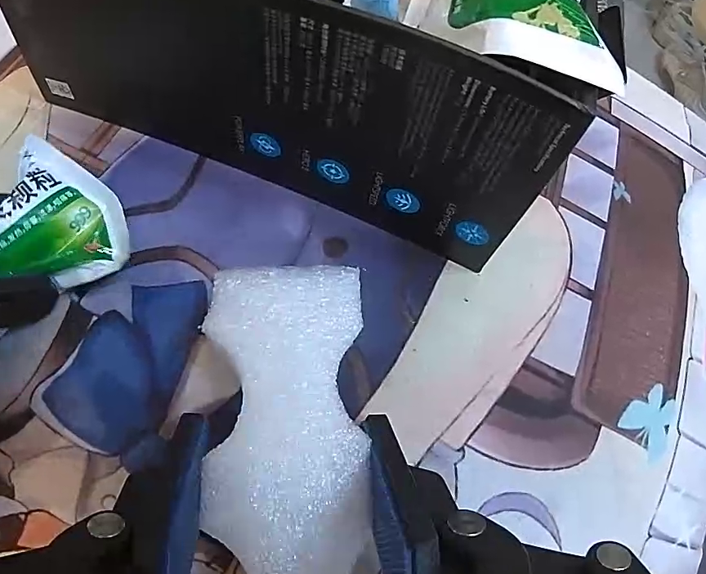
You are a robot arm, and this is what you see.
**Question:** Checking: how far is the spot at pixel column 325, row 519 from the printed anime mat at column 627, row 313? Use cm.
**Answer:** 12.6 centimetres

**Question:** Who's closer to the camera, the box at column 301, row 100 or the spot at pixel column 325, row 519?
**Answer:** The spot at pixel column 325, row 519

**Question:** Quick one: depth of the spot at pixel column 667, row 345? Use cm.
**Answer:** 15.7 centimetres

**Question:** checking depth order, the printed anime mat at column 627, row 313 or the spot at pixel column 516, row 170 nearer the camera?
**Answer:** The spot at pixel column 516, row 170

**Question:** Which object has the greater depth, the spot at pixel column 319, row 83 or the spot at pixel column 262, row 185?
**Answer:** The spot at pixel column 262, row 185

